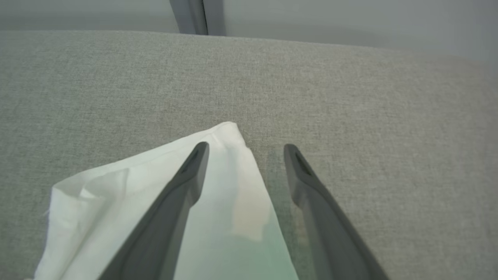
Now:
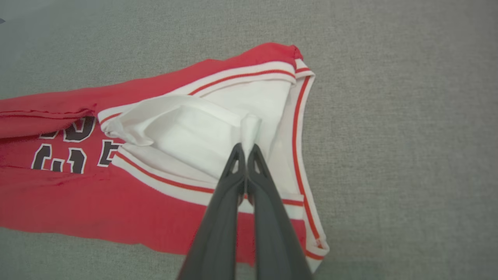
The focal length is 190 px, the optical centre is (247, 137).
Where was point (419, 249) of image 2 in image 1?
out of view
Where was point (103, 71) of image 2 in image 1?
out of view
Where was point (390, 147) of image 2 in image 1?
out of view
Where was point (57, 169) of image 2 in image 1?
out of view
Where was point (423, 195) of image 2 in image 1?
out of view
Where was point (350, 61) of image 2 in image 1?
out of view
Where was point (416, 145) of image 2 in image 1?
out of view
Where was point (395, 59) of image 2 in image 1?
out of view
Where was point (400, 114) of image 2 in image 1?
out of view
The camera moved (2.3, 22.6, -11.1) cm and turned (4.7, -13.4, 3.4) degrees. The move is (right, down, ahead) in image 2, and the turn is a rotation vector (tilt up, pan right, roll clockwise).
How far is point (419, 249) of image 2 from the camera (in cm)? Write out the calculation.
Match in image 1: out of view, so can't triangulate
Depth ≈ 12.3 cm
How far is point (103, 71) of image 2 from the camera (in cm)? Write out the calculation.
Match in image 1: out of view, so can't triangulate
Depth ≈ 21.8 cm
